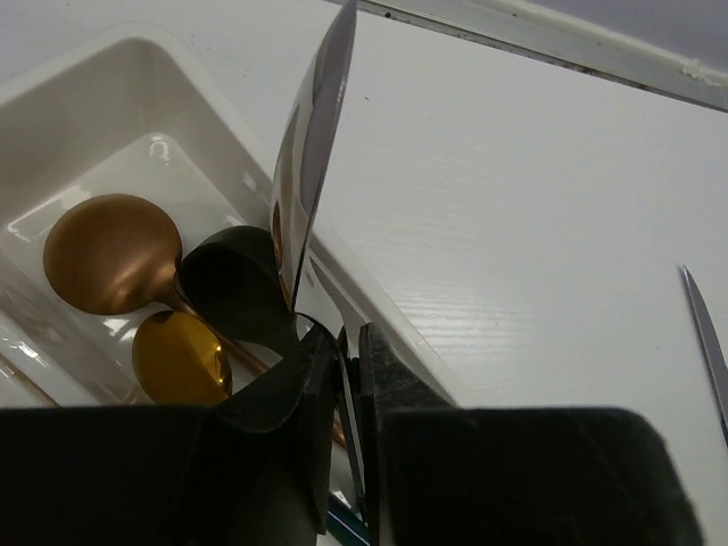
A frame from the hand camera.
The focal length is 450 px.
Q: Turn the picture a quarter turn clockwise: would the black spoon at pixel <233, 284> be above or below the copper spoon at pixel <112, 253>?
A: below
Q: If the image is given a quarter turn counterclockwise, would the silver spoon at pixel <309, 159> end up above or below the copper spoon at pixel <112, 253>?
A: above
Q: Would pulling the white trays at pixel <138, 63> to the right bring it closer to the centre of the photo?
A: yes
Q: In the camera's view, would moving the gripper a little to the left bring it sideways nearer to the gold spoon at pixel <180, 355>?
A: yes
Q: Swiping the gold spoon at pixel <180, 355> toward the gripper: left or right, from the camera's view?
A: right
Q: Moving the white trays at pixel <138, 63> which way, right or left, would make it less off-centre in the picture?
A: right
